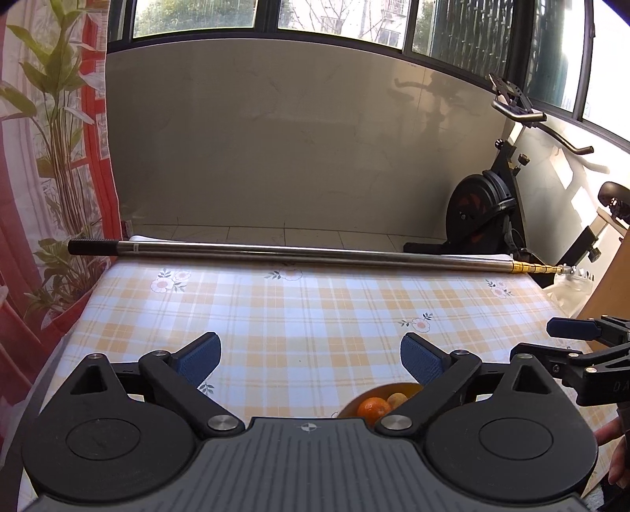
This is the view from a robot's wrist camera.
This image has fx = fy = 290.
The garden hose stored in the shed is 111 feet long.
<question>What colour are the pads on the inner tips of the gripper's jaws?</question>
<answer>Dark blue</answer>
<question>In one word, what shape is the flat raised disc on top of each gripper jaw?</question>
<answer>Round</answer>
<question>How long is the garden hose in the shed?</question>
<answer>The garden hose is 111 feet long.</answer>
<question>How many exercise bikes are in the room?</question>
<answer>There is one exercise bike.</answer>
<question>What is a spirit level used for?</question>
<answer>A spirit level is used to check whether a surface is perfectly horizontal or vertical.</answer>
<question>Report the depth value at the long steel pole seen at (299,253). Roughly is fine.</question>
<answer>About 0.51 metres.</answer>
